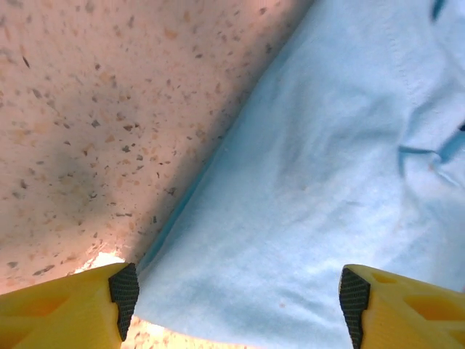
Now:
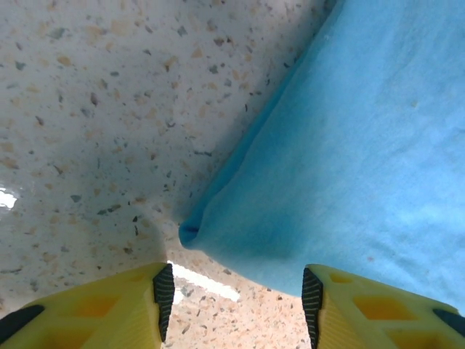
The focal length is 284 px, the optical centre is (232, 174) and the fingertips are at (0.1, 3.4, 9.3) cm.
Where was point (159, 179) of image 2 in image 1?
[87, 239]
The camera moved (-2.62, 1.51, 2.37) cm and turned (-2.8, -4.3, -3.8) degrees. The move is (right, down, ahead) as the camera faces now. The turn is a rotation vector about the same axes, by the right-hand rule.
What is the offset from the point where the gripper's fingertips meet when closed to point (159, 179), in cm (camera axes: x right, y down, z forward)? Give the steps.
Same point in image 1: (87, 239)
Lens distortion: small
With the camera's turn undone = (87, 239) rotated by (2.8, 4.3, 3.8) degrees = (111, 214)
Shift in x = 111 − 159 = -48 px
Pixels from centre = 111 − 232 = -121 px
Depth = (focal length × move right − pixels from centre × move ahead) ÷ shift = (284 × (-2.62) − (-121) × 2.37) ÷ (-48) = (-744.08 − (-286.77)) ÷ (-48) = -457.31 ÷ (-48) = 9.5 cm
Right of the camera = (x − centre x) × depth ÷ focal length = (159 − 232) × 9.5 ÷ 284 = -2.4 cm
Down from the camera = (y − centre y) × depth ÷ focal length = (179 − 174) × 9.5 ÷ 284 = 0.2 cm
Offset = (right, down, depth) − fingertips = (-2.4, 0.2, 9.5) − (0.1, 3.4, 9.3) = (-2.5, -3.2, 0.2) cm
Would the fingertips close on that exact spot? no
